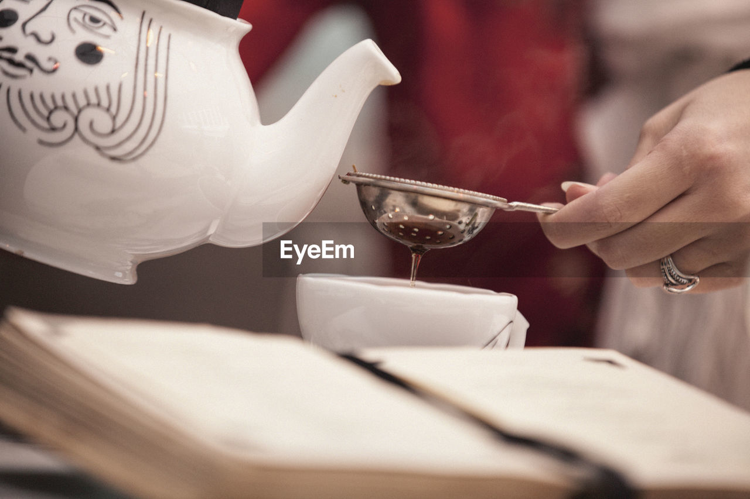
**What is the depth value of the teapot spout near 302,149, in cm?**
The camera sees the teapot spout near 302,149 at a depth of 30 centimetres.

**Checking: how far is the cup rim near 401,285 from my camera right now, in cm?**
The distance between the lens and the cup rim near 401,285 is 37 centimetres.

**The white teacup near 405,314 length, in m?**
At full length, the white teacup near 405,314 measures close to 0.09 metres.

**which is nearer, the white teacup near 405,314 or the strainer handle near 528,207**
Of the strainer handle near 528,207 and the white teacup near 405,314, the one nearer the lens is the white teacup.

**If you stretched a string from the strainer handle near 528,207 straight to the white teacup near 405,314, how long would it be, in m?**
The vector from the strainer handle near 528,207 to the white teacup near 405,314 has a length of 0.10 metres.

